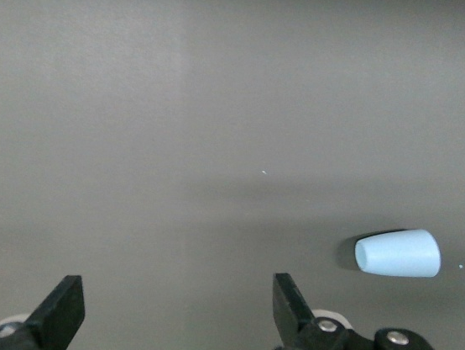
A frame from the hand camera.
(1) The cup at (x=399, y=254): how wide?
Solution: Roughly 2.9 in.
